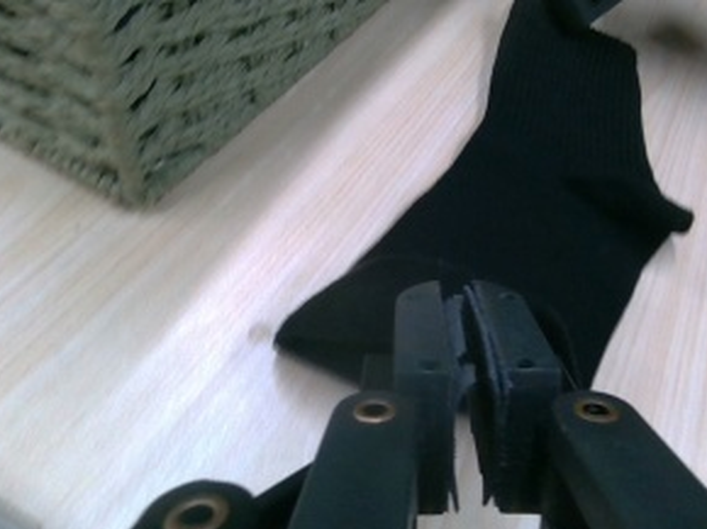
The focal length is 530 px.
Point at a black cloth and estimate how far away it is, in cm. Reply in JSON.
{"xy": [547, 218], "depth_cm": 19.5}
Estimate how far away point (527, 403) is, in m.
0.076
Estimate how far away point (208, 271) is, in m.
0.153
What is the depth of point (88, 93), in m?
0.126
